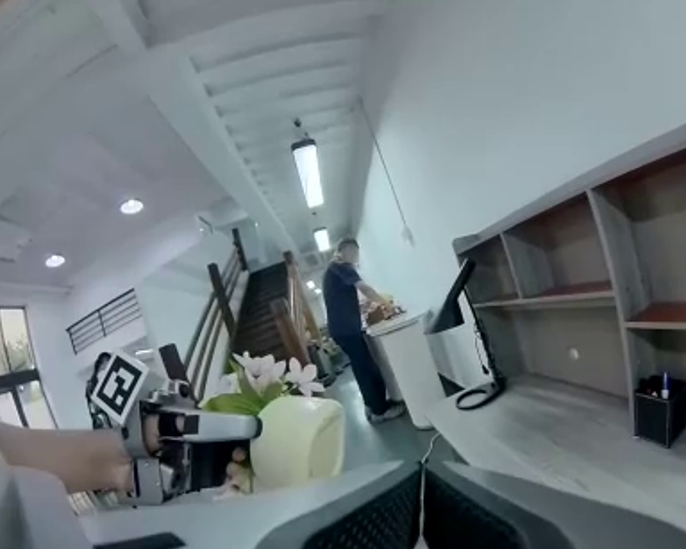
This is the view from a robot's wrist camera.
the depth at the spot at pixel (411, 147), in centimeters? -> 154 cm.
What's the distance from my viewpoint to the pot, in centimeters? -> 25 cm.
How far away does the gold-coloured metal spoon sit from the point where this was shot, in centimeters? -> I don't see any gold-coloured metal spoon in this image.
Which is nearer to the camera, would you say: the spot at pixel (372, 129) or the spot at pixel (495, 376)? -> The spot at pixel (495, 376).
